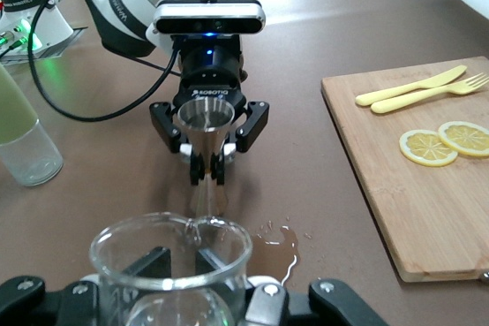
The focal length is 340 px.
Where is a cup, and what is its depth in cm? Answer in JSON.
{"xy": [172, 270], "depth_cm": 14.1}
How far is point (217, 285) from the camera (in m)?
0.117
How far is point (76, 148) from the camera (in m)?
0.552
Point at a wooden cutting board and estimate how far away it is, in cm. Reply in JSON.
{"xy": [431, 211], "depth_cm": 32.7}
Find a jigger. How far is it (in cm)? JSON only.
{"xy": [205, 118], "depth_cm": 28.5}
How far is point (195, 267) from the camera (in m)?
0.137
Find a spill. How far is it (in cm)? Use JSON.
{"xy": [274, 258], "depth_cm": 34.1}
